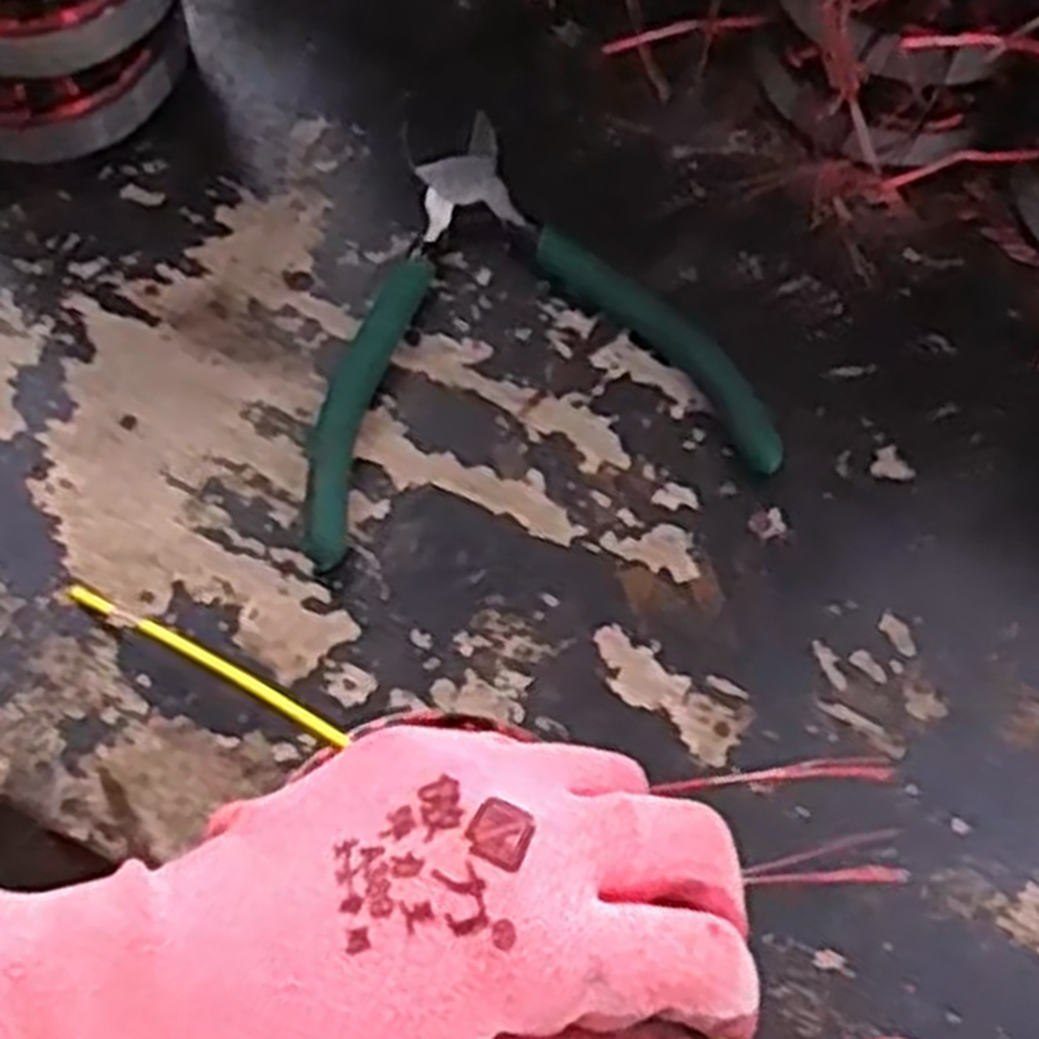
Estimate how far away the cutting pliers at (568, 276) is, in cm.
38.6
